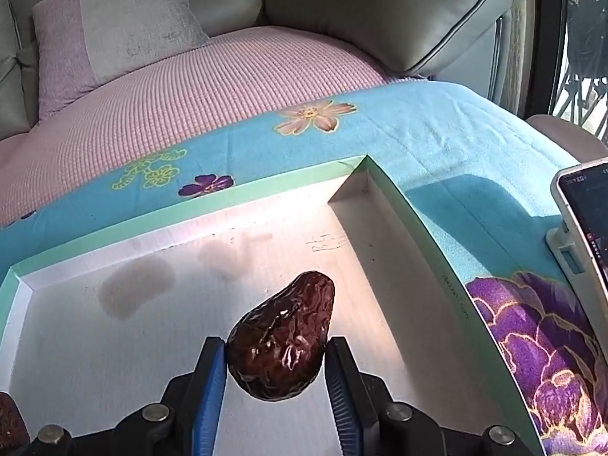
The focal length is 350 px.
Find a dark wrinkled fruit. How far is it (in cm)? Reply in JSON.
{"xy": [275, 347], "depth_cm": 11.1}
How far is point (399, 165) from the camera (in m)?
0.255
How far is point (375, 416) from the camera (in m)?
0.078
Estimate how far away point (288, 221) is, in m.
0.237
